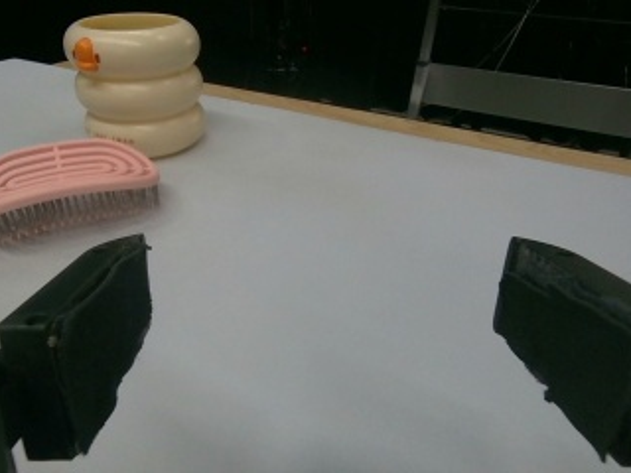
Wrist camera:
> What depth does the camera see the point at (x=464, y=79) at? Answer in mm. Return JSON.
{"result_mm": 1613}
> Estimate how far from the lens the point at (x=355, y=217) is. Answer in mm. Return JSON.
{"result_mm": 293}
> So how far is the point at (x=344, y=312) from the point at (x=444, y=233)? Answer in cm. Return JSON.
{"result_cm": 10}
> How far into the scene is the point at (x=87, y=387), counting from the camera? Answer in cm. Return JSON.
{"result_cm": 7}
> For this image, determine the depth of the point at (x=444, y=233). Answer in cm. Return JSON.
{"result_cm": 28}
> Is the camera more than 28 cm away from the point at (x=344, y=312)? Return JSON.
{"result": false}
